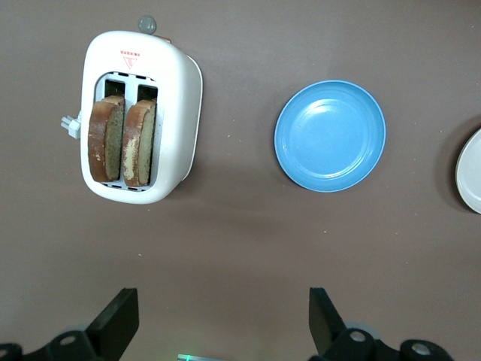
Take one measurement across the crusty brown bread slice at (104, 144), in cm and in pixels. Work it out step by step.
Physical span ≈ 10.2 cm
Edges: (102, 181), (108, 97)
Span in the image = sqrt((108 - 102)^2 + (181 - 97)^2) = 84 px
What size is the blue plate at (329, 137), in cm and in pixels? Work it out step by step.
Physical span ≈ 19.7 cm
Edges: (329, 80), (329, 191)
Span in the image = 191 - 80 = 111 px
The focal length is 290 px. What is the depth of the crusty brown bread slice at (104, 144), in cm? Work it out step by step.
Distance from the camera = focal length * physical span / span in the image = 290 * 10.2 / 84 = 35.2 cm
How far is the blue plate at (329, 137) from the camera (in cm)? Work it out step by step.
Distance from the camera = focal length * physical span / span in the image = 290 * 19.7 / 111 = 51.5 cm
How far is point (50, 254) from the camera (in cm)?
59.7
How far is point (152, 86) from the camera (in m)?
0.37
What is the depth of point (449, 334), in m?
0.65
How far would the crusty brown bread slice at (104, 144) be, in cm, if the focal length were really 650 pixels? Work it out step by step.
Distance from the camera = focal length * physical span / span in the image = 650 * 10.2 / 84 = 78.9 cm
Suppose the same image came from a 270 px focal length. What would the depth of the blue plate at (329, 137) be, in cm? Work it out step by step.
Distance from the camera = focal length * physical span / span in the image = 270 * 19.7 / 111 = 47.9 cm
